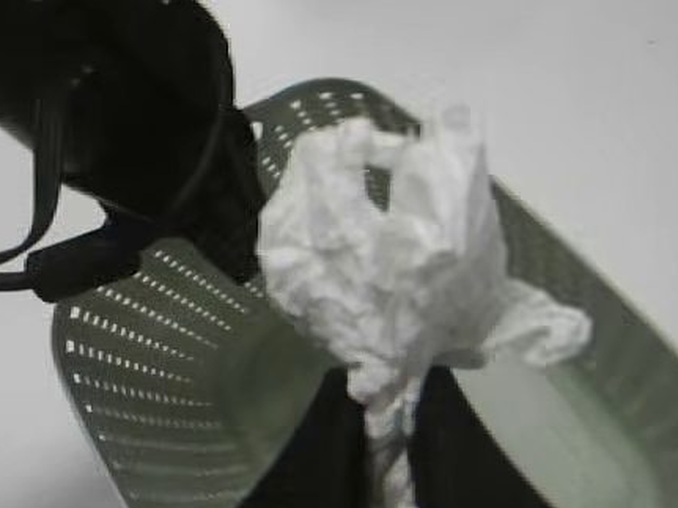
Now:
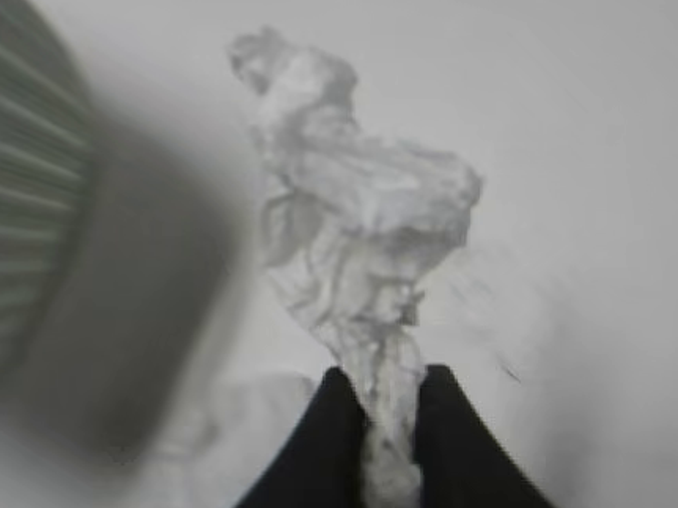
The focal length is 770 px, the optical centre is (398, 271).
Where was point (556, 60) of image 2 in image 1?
out of view
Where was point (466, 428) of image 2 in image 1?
on the gripper
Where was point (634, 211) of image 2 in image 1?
out of view
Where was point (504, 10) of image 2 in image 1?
out of view
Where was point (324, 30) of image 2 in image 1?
out of view
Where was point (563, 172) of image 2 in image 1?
out of view
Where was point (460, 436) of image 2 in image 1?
on the gripper
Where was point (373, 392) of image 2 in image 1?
moved
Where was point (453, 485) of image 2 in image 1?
on the gripper
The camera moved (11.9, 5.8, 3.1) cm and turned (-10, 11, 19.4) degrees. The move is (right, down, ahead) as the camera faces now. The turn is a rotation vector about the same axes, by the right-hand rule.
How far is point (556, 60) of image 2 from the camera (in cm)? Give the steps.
In image 1: out of view, so can't triangulate
Depth ≈ 30.1 cm
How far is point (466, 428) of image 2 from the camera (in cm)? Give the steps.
In image 1: it moves with the camera, so can't triangulate
Depth ≈ 9.8 cm
